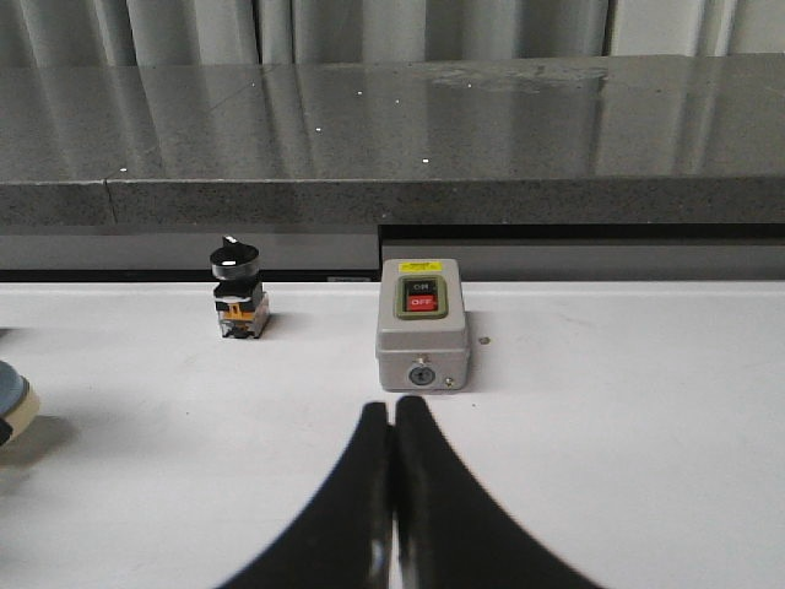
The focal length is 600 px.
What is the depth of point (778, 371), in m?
0.40
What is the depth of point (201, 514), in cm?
31.6
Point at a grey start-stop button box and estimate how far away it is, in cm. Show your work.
Position in the image: (421, 330)
Edges: (378, 324), (466, 324)
Size in pixels = 466 − 378 = 88 px
Actual size ≈ 5.5 cm
Distance from the camera = focal length × actual size ÷ size in pixels = 600 × 5.5 ÷ 88 = 37.5 cm
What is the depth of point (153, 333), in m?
0.47
